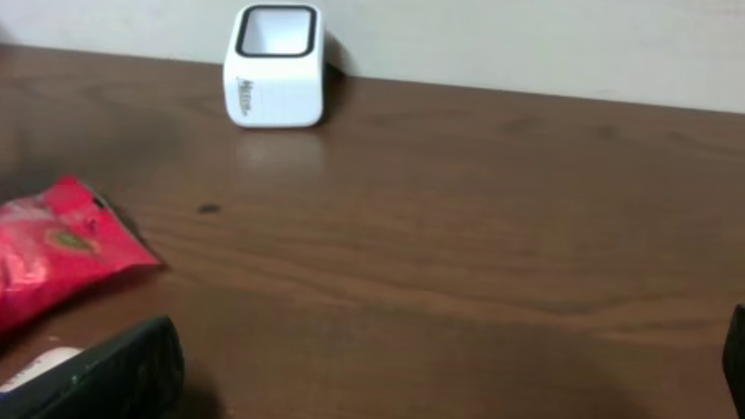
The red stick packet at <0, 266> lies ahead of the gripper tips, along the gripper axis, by 15.8 cm.
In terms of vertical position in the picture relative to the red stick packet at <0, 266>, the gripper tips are further down.
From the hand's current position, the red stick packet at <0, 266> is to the left.
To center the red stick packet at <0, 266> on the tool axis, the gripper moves 23.3 cm to the left and 9.4 cm down.
